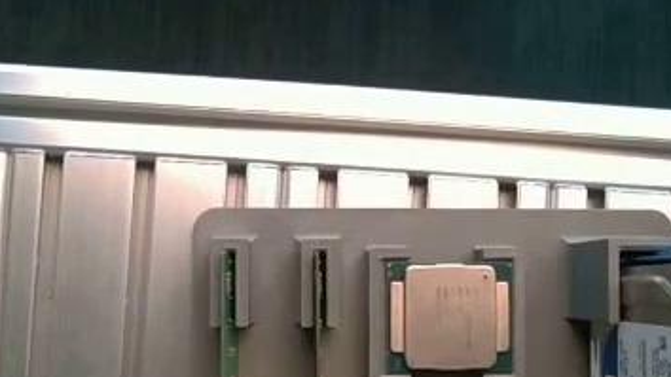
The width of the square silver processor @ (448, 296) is 38 millimetres.
